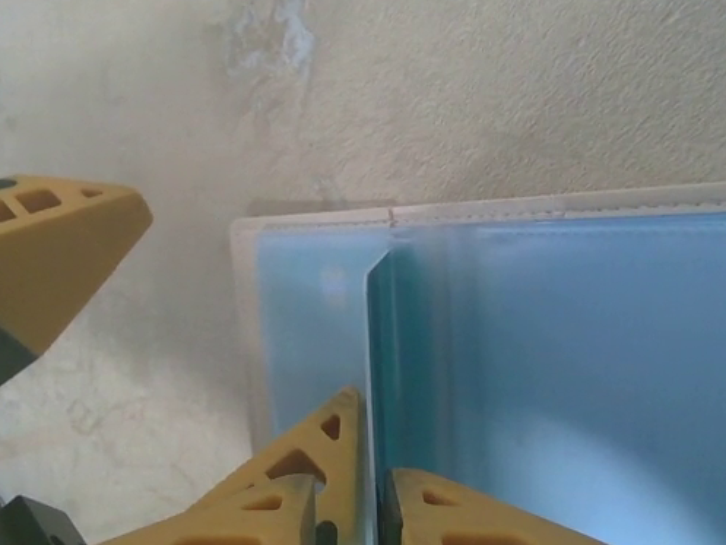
(1) Estimate the camera's range to the teal card at <380, 367>. Use centimeters.
Solution: ~13.6 centimeters
(2) how far away is pixel <609, 363> from the camera in this shot
Use centimeters.
Solution: ~10.4 centimeters
(3) Based on this photo, what's the distance between pixel <15, 387> and the teal card at <380, 367>, in centimeters?
Solution: ~38.3 centimeters
(4) Next, the distance between pixel <89, 374> and pixel <609, 363>. Use centimeters.
Solution: ~27.3 centimeters
(5) What distance is pixel <15, 387> from the camera at, in centimeters?
Solution: ~41.1 centimeters
